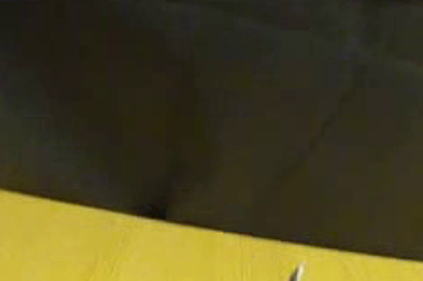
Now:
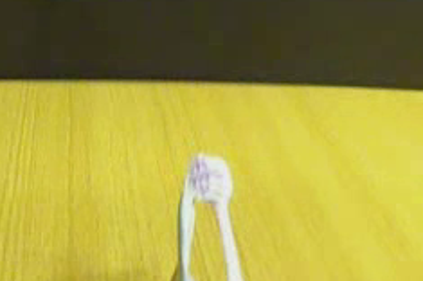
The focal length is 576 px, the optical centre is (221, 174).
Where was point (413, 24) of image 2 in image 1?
out of view
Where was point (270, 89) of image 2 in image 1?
out of view
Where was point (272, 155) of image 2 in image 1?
out of view
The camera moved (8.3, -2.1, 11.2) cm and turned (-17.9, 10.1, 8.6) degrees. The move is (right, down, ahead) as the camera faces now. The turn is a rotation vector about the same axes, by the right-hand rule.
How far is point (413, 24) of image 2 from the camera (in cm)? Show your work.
Match in image 1: out of view, so can't triangulate
Depth ≈ 49.4 cm
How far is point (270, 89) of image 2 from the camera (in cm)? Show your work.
Match in image 1: out of view, so can't triangulate
Depth ≈ 52.3 cm
